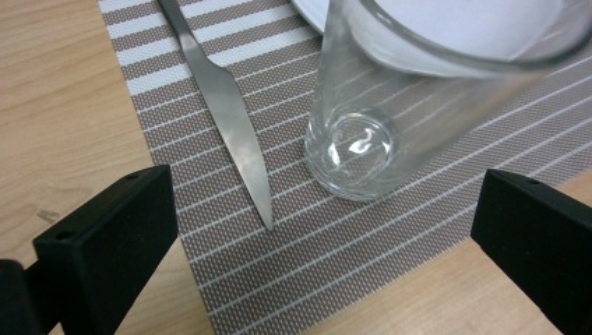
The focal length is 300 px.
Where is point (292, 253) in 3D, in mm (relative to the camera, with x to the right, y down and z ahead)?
(-1, 44, 153)

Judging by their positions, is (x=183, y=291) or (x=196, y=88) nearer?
(x=183, y=291)

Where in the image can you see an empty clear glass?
[352, 144]

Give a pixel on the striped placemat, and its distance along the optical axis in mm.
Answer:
(293, 272), 150 mm

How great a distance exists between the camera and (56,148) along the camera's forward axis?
0.164 m

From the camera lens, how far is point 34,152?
0.162 m

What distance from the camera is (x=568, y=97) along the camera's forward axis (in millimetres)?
202

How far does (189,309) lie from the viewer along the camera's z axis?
140 millimetres

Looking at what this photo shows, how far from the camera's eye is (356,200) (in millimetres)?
163

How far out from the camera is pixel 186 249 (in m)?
0.150

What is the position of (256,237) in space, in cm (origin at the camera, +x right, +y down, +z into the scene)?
(-2.0, 3.6, 15.4)

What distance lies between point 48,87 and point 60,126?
29 mm

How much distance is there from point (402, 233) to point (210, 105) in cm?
12.9

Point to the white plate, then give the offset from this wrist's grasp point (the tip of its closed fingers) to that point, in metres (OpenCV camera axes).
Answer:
[448, 21], offset (0.097, -0.108, 0.096)

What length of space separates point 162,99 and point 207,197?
67 millimetres

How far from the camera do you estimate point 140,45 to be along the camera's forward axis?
0.627 feet

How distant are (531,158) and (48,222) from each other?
0.893ft

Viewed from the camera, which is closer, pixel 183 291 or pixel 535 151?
pixel 183 291

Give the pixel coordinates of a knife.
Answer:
(231, 117)

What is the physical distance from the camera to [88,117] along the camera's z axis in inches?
6.75

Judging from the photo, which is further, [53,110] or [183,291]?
[53,110]
